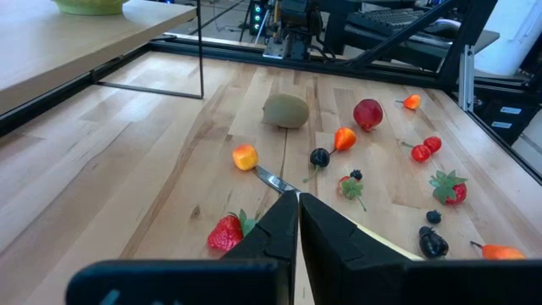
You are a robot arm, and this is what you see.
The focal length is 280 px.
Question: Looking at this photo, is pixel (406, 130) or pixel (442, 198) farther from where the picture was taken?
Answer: pixel (406, 130)

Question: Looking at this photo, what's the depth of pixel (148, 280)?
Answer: about 3.5 cm

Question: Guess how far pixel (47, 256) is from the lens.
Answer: about 22.6 cm

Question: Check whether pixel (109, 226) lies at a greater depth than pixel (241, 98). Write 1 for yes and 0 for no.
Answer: 0

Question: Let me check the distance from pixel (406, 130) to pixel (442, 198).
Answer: about 17.9 cm

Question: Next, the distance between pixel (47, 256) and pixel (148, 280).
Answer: about 26.6 cm

